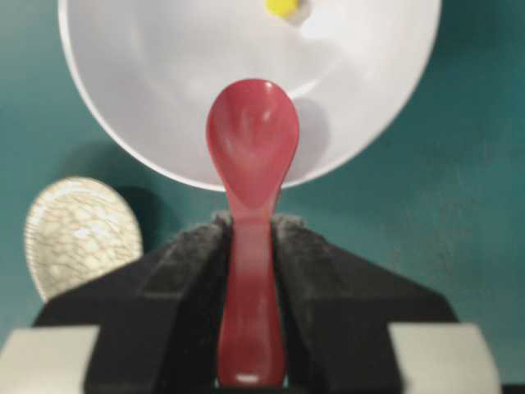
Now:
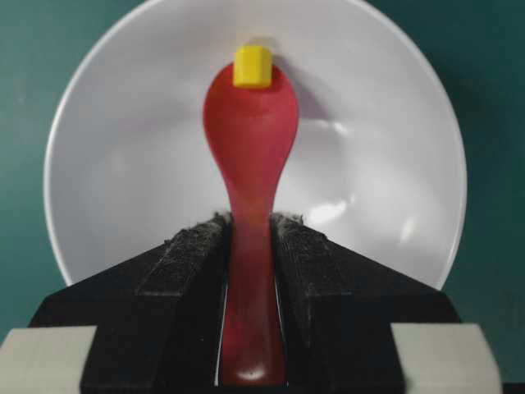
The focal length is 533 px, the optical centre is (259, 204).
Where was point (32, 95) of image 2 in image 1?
out of view
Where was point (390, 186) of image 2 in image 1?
[378, 15]
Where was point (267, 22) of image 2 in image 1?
out of view
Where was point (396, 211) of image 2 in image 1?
[383, 36]
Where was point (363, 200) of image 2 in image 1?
[354, 33]
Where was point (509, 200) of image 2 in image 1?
[491, 43]
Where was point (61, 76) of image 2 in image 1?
out of view
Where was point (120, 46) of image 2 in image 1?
out of view
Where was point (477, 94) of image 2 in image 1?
out of view
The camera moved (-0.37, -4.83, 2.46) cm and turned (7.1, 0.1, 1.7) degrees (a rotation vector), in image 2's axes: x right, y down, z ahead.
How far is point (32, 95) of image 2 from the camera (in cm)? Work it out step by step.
In image 1: out of view, so can't triangulate
Estimated depth ≈ 28.1 cm
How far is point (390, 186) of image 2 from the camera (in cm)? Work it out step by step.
In image 1: (378, 15)
Lens distortion: small
Without the rotation = (378, 15) rotated by (-7.1, -0.1, -1.7) degrees = (368, 83)
Disparity in y = 83 − 186 = -103 px
Pixels from centre = 83 − 204 = -121 px
Depth = (focal length × move down − pixels from centre × move ahead) / disparity = (533 × (-4.83) − (-121) × 2.46) / (-103) = (-2574.39 − (-297.66)) / (-103) = -2276.73 / (-103) = 22.1 cm
